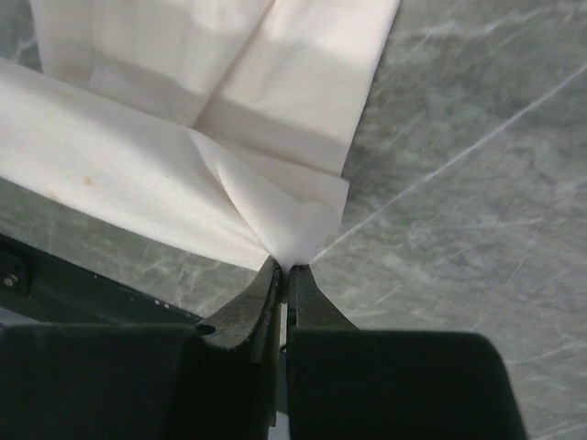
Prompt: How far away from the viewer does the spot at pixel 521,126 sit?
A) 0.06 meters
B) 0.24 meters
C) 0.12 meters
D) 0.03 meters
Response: B

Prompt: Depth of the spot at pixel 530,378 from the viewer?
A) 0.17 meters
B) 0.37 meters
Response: B

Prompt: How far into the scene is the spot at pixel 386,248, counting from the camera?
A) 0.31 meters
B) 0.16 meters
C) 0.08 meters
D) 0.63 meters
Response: A

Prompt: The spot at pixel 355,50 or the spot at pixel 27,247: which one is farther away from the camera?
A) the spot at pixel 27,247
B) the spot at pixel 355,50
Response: A

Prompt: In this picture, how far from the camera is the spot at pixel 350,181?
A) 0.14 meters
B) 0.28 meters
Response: B

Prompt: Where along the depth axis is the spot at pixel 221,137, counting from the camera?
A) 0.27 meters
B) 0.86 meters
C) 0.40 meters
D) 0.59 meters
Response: A

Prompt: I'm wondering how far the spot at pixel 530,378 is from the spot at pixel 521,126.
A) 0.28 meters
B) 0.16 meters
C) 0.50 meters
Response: A

